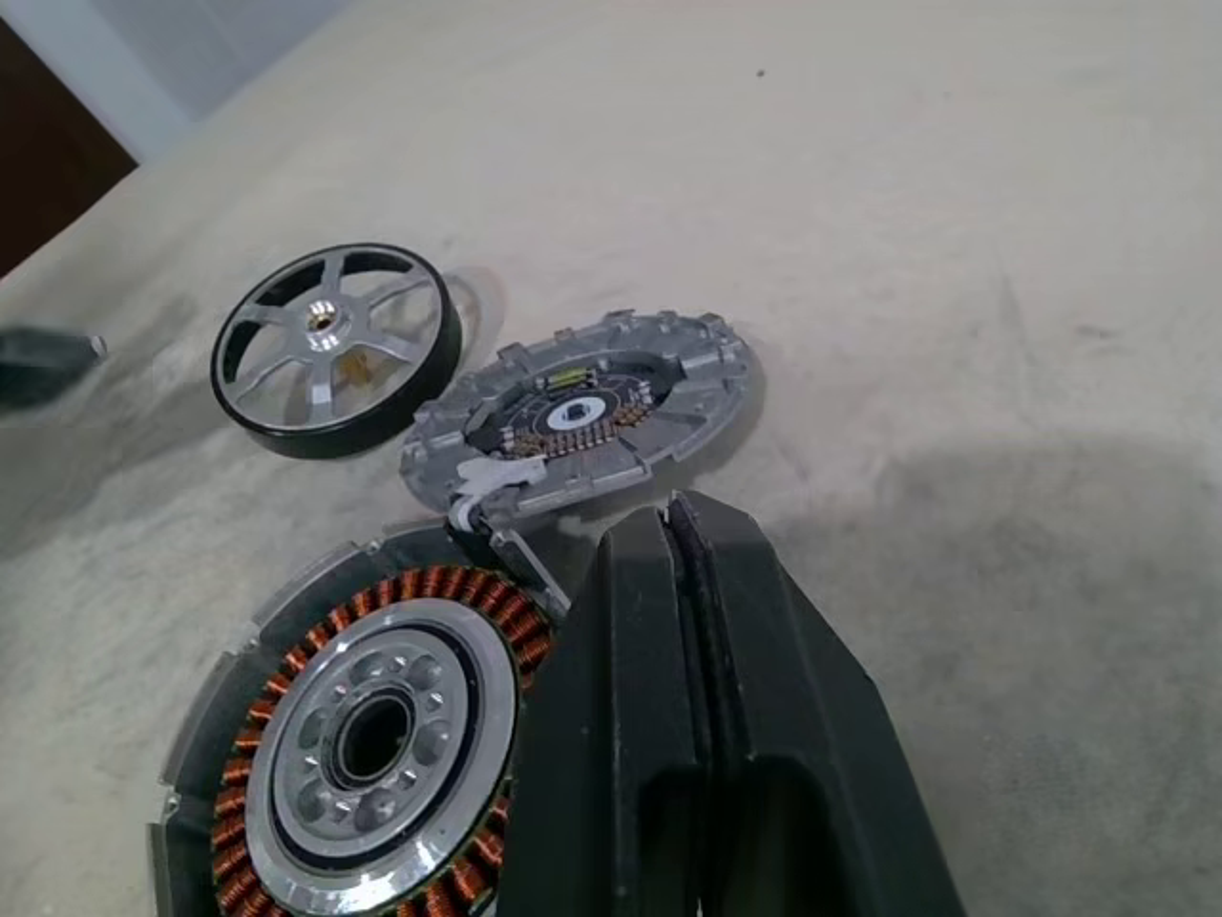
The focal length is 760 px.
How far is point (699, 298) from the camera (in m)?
0.22
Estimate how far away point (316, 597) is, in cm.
16.8
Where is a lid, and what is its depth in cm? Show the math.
Pixel: (583, 409)
Edge pixels: (401, 470), (748, 358)
Size in pixels = sqrt((748 - 401)**2 + (470 - 358)**2) = 365 px
Physical size ~ 8.6 cm
Depth = focal length * physical size / size in pixels = 760 * 8.6 / 365 = 17.9 cm
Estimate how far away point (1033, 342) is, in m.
0.16
